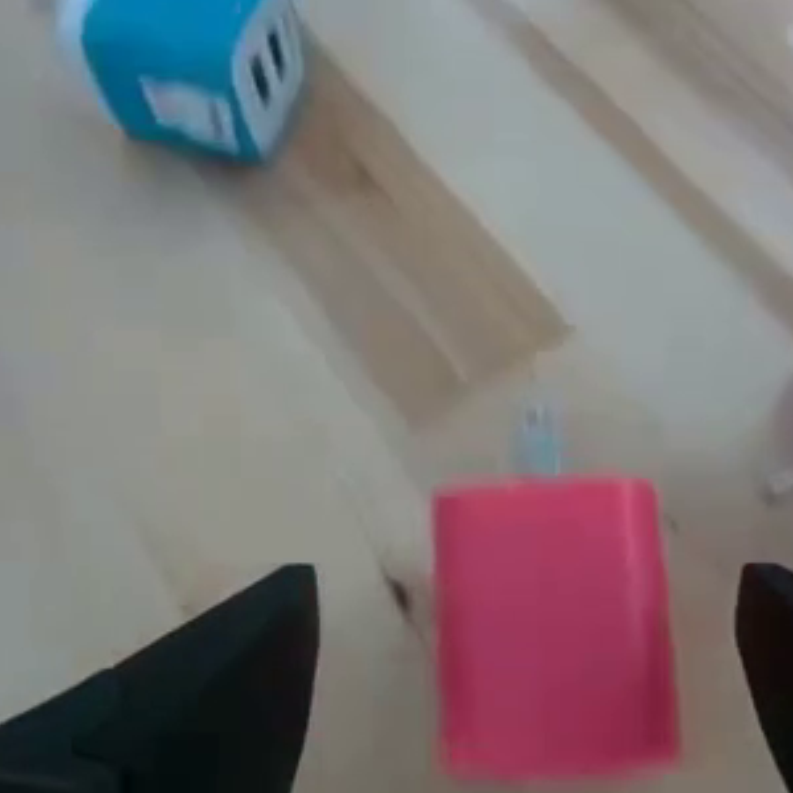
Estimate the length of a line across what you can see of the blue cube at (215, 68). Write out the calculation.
Actual span ≈ 4.6 cm
Edges: (88, 68), (305, 68)
Apparent span = 305 - 88 = 217 px
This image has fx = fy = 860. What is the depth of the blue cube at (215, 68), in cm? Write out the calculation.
Depth = focal length · actual span / apparent span = 860 · 4.6 / 217 = 18.2 cm
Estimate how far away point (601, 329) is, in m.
0.168
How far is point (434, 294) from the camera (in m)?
0.174
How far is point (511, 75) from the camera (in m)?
0.198
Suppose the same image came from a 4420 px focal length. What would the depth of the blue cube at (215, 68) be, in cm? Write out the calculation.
Depth = focal length · actual span / apparent span = 4420 · 4.6 / 217 = 93.7 cm
